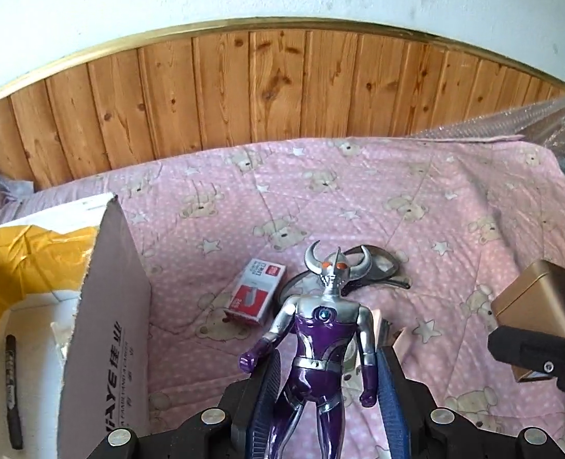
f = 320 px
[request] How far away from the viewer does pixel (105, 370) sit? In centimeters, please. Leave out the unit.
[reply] 16.2
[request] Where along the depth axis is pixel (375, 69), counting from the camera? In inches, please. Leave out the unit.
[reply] 20.3
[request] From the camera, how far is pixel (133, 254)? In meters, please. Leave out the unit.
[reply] 0.271
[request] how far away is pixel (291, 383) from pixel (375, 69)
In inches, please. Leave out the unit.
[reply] 22.2
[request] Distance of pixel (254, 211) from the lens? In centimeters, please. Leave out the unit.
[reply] 41.6
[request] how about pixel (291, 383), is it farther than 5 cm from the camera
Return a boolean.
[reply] True
